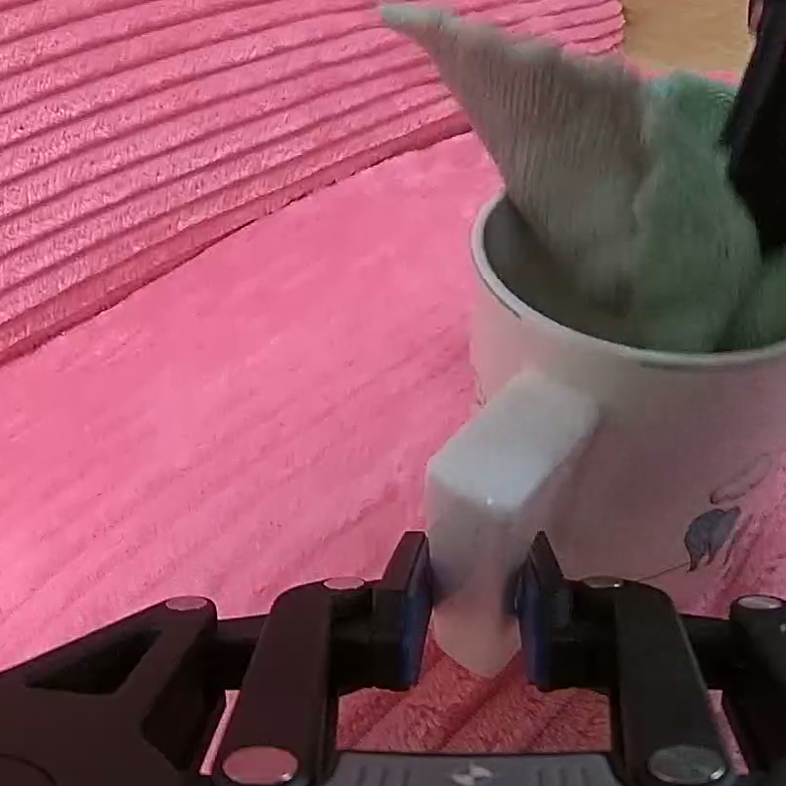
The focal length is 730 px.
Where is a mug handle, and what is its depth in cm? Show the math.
Location: (499, 480)
Edges: (426, 493), (536, 533)
Apparent size = sqrt((536 - 426)**2 + (533 - 493)**2) = 117 px
True size ~ 2.0 cm
Distance = focal length * true size / apparent size = 730 * 2.0 / 117 = 12.5 cm
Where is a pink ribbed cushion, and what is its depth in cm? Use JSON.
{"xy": [36, 20], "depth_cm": 29.2}
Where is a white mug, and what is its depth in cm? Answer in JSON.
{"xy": [628, 454], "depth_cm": 13.5}
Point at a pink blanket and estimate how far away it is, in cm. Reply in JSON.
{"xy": [235, 436], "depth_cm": 26.2}
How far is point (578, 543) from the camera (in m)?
0.147
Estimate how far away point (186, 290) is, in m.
0.374
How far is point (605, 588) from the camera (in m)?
0.106
